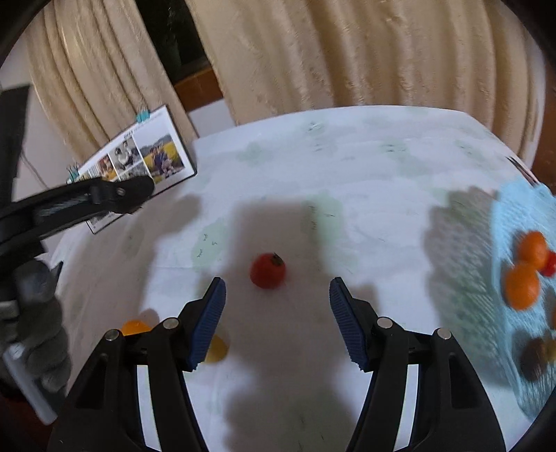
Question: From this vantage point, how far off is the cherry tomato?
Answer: ~156 mm

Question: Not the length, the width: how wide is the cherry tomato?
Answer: ~28 mm

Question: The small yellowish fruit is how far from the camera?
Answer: ~130 mm

